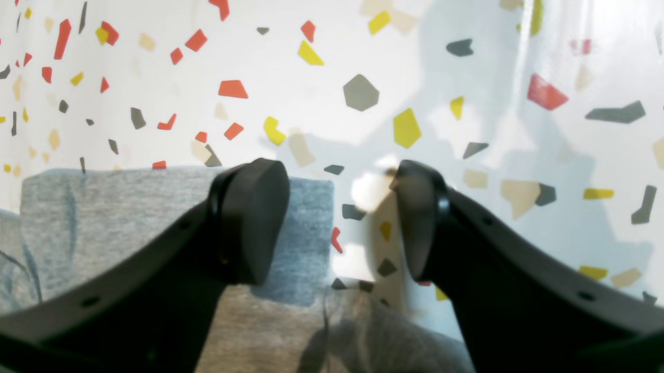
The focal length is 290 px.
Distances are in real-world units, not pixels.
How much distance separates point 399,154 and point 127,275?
4.23 inches

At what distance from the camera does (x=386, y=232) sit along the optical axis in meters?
0.136

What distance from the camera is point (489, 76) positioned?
11.8 centimetres

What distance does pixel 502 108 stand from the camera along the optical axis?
11.9 cm

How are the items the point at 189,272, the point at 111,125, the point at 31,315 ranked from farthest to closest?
the point at 111,125, the point at 189,272, the point at 31,315

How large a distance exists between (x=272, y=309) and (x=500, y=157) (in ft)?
0.418

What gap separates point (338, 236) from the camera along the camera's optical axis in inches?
5.52

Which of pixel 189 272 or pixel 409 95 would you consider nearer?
pixel 189 272

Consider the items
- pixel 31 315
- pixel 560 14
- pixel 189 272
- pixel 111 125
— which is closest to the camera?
pixel 31 315

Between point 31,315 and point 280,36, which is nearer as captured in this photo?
point 31,315

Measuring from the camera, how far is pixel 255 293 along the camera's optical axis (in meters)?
0.142

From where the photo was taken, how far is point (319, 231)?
0.457 ft

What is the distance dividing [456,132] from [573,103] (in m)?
0.045

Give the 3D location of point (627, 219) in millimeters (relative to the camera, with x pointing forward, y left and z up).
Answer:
(116, -122, -14)

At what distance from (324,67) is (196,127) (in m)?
0.072

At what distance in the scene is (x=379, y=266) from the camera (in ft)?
0.457

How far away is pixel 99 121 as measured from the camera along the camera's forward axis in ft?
0.501

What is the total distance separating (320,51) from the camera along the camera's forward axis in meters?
0.128

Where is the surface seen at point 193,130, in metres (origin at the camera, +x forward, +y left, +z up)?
(0.146, 0.071, 0.029)

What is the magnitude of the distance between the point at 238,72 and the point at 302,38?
35mm

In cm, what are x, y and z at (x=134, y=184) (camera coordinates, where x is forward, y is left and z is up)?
(15.1, 10.5, 0.1)

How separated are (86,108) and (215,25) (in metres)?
0.087
